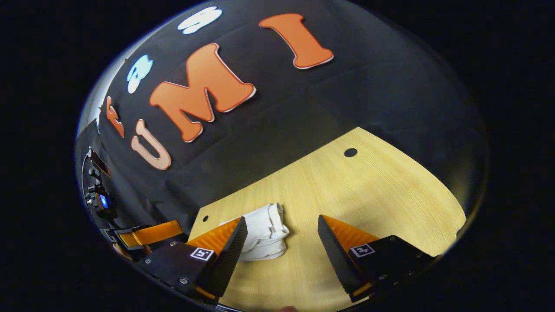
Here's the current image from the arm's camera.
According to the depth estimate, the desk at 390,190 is 27cm from the camera.
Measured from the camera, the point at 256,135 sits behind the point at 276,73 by 14cm.
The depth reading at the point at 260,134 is 52cm.
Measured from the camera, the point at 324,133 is 55cm away.
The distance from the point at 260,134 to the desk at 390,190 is 49cm.
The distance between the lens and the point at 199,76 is 33cm.
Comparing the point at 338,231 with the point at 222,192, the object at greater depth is the point at 222,192.
